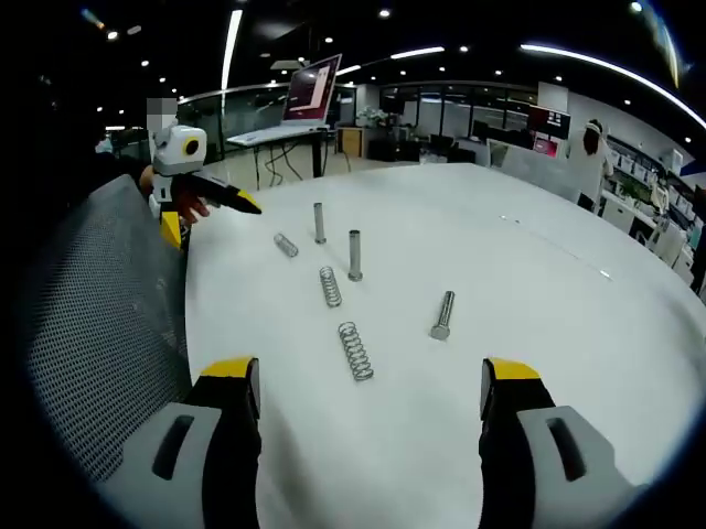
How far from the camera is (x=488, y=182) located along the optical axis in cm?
70.5

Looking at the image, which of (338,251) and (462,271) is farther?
(338,251)

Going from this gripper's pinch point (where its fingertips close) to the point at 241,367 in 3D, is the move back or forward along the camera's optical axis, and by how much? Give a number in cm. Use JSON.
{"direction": "back", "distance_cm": 4.9}

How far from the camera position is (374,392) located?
153 mm

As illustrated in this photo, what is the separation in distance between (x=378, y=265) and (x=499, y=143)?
126.3 centimetres

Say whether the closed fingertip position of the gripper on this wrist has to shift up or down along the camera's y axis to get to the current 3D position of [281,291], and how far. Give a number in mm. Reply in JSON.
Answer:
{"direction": "up", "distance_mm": 30}

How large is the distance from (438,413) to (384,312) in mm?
109

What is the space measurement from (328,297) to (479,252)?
0.228 metres

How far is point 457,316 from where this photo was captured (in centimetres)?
21.4

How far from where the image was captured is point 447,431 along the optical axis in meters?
0.123

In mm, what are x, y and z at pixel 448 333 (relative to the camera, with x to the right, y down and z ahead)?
(75, 62, 187)

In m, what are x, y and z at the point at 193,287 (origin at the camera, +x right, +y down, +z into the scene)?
(-0.213, 0.032, 0.241)

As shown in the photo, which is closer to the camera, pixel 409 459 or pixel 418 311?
pixel 409 459

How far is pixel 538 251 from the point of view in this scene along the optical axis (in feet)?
1.075

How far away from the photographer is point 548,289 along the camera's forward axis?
9.66 inches

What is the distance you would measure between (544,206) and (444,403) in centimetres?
72.1

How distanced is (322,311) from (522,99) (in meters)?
4.789

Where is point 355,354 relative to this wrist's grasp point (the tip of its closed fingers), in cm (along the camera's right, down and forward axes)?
(-0.9, 1.2, 5.2)

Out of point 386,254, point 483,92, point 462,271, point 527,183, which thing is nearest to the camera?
point 462,271

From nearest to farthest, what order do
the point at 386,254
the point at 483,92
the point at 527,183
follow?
the point at 386,254
the point at 527,183
the point at 483,92

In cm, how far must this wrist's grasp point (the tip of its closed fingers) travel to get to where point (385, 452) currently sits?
6.4

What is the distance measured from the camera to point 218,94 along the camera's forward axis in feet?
10.693

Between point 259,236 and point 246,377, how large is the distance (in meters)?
0.306

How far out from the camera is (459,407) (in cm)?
13.8

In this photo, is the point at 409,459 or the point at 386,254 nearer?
the point at 409,459

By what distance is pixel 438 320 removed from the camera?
20.3 centimetres

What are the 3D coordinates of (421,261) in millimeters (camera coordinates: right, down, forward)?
(77, -1, 292)
